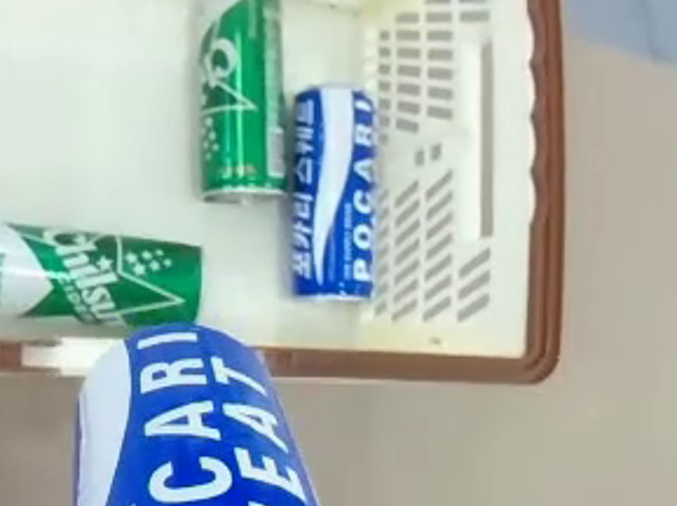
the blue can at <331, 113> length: 13.1cm
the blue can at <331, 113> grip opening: 4.9cm
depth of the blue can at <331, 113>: 50.1cm
